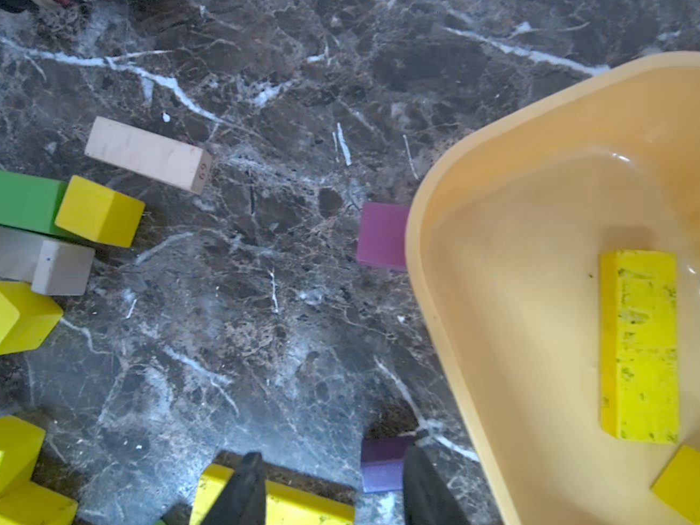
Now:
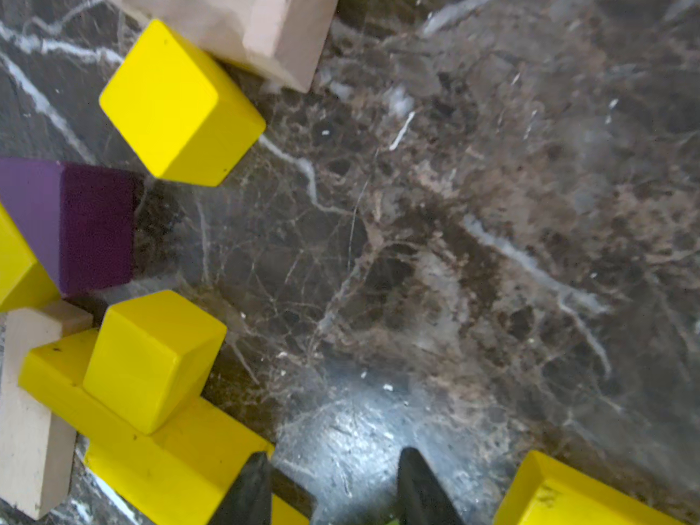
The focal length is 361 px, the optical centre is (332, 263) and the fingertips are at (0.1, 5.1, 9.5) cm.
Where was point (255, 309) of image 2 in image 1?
[62, 416]
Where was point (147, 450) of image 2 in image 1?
out of view
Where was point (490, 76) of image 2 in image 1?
[167, 280]
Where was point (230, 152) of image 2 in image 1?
[42, 331]
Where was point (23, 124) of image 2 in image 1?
out of view
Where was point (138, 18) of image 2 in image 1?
out of view
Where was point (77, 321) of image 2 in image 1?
out of view
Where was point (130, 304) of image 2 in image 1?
out of view
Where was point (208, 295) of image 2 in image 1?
[34, 413]
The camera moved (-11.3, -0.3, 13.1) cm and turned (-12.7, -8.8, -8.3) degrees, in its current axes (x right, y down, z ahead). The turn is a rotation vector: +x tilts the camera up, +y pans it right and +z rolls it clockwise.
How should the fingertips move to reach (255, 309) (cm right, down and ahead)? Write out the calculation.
Same point in image 1: (62, 416)
Lens distortion: small
With the camera's turn undone = (62, 416) rotated by (12.7, 8.8, 8.3) degrees = (140, 289)
Disparity in x = 140 − 255 = -115 px
Pixels from centre = 140 − 332 = -192 px
Depth = (focal length × move right − pixels from centre × move ahead) ÷ disparity = (361 × (-11.3) − (-192) × 13.1) ÷ (-115) = (-4079.3 − (-2515.2)) ÷ (-115) = -1564.1 ÷ (-115) = 13.6 cm
Right of the camera = (x − centre x) × depth ÷ focal length = (255 − 332) × 13.6 ÷ 361 = -2.9 cm
Down from the camera = (y − centre y) × depth ÷ focal length = (309 − 263) × 13.6 ÷ 361 = 1.7 cm
Offset = (right, down, depth) − fingertips = (-2.9, 1.7, 13.6) − (0.1, 5.1, 9.5) = (-3.0, -3.4, 4.1) cm
Between the fingers? no
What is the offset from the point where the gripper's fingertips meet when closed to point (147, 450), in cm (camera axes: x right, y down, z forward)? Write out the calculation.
Same point in image 1: out of view, so can't triangulate
Depth by eye ≈ 11.9 cm
Right of the camera ≈ -6.1 cm
Down from the camera ≈ 5.8 cm
Offset = (right, down, depth) − fingertips = (-6.1, 5.8, 11.9) − (0.1, 5.1, 9.5) = (-6.2, 0.7, 2.4) cm
Between the fingers? no
